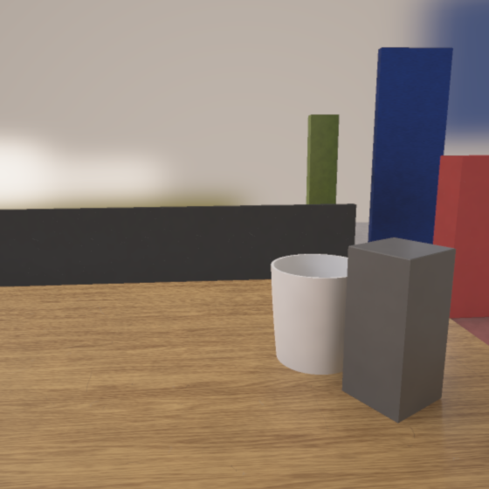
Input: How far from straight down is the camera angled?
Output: Approx. 78°
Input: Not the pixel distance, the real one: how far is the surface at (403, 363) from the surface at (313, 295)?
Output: Approx. 10 centimeters
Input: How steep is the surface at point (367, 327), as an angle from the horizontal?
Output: Approx. 90°
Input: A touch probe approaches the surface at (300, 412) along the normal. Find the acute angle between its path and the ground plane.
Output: Approx. 90°
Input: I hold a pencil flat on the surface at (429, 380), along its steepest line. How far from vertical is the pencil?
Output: Approx. 0°
